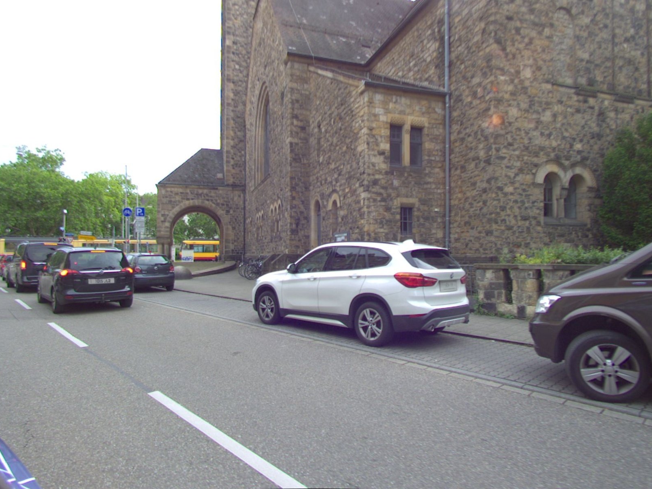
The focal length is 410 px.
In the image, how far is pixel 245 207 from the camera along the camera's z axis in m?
34.6

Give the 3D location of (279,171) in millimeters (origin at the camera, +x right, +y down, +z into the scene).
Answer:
(-2483, -3775, 21631)

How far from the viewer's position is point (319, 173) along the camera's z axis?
18.3 m

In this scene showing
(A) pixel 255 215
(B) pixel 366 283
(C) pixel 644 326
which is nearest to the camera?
(C) pixel 644 326

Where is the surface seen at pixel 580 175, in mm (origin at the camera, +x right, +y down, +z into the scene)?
(8364, -2217, 13538)

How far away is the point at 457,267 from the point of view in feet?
20.3

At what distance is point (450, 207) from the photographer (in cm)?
1429

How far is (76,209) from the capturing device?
7473 cm

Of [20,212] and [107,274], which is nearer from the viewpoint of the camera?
[107,274]

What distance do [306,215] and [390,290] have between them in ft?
46.3

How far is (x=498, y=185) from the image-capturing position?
489 inches

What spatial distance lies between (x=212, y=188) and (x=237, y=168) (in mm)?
2812

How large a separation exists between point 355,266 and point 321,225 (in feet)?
38.2

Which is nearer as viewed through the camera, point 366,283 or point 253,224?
point 366,283

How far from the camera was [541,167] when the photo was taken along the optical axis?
42.3 feet

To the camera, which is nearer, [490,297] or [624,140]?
[490,297]

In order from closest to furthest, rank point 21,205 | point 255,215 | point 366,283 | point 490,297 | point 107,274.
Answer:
point 366,283, point 490,297, point 107,274, point 255,215, point 21,205

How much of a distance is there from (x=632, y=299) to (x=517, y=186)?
970 centimetres

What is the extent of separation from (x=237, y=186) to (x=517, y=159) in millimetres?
25797

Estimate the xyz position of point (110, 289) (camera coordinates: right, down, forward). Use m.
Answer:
(-5.39, 1.09, 10.05)

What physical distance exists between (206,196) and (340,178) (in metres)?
20.8

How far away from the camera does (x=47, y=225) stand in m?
73.1

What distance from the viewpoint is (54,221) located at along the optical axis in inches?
2954
